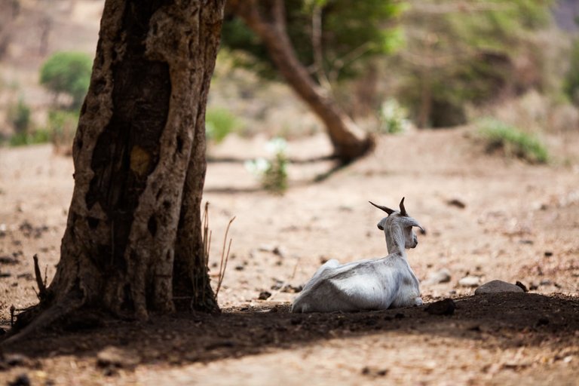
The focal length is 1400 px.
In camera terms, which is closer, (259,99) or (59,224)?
(59,224)

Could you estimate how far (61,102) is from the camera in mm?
41375

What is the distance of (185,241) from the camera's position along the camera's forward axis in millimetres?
8867

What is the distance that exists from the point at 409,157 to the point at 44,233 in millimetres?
13596

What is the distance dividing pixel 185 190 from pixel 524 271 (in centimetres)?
558

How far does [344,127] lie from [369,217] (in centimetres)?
975

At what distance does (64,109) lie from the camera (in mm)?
40156

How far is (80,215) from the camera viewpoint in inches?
324

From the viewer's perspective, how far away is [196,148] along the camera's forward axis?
878 cm

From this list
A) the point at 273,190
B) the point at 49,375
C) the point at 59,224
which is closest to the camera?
the point at 49,375

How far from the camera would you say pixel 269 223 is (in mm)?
19703

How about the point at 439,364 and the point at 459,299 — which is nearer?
the point at 439,364

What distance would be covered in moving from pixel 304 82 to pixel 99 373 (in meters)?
22.4

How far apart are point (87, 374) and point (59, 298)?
5.86ft

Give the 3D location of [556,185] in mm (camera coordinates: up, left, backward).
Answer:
(130, -4402, -23031)

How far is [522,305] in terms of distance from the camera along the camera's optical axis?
9.04m

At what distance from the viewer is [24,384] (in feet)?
20.0

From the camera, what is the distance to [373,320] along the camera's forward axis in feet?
27.1

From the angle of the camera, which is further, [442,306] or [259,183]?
[259,183]

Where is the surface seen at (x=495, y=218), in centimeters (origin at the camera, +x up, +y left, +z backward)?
(-35, -288, -1953)

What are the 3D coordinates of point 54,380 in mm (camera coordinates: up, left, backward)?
(-836, 1048, -6238)

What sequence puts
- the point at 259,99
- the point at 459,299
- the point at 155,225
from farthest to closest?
the point at 259,99
the point at 459,299
the point at 155,225

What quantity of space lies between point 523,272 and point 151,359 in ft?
23.8
